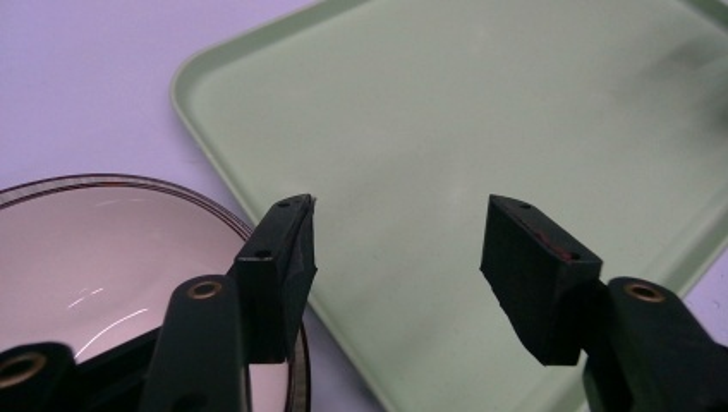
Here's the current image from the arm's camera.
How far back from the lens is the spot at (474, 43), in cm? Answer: Around 25.9 cm.
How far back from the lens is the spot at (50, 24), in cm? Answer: Around 23.4 cm.
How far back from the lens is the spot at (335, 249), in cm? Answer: Around 18.5 cm.
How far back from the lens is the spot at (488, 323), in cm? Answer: Around 17.5 cm.
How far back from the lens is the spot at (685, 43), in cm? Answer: Around 28.4 cm.
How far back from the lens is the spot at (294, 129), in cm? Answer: Around 21.4 cm.
